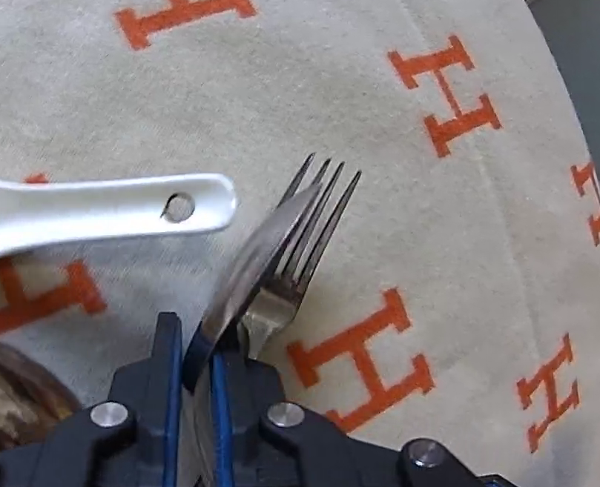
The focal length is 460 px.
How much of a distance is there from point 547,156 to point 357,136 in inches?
4.46

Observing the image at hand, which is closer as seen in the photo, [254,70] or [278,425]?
[278,425]

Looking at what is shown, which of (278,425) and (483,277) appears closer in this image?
(278,425)

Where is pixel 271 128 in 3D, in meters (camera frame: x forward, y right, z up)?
(0.143, -0.009, 0.036)

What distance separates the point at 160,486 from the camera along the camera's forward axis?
0.066 m

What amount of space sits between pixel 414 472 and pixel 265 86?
0.120 meters

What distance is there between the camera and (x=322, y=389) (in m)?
0.146

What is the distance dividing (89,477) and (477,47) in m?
0.211

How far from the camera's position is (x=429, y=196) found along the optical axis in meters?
0.166

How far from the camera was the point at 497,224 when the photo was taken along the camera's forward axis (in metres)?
0.181

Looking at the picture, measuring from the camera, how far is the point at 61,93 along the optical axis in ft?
0.384

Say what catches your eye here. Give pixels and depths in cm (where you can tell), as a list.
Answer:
- white ceramic soup spoon [12, 219]: 10.3 cm
- metal fork [307, 221]

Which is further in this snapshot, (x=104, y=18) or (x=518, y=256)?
(x=518, y=256)

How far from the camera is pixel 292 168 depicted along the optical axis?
0.145m

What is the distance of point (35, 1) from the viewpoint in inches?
4.47

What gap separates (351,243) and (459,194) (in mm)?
54

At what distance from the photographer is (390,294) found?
0.516 ft

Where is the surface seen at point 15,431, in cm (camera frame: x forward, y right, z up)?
(8.8, -6.6, -4.8)
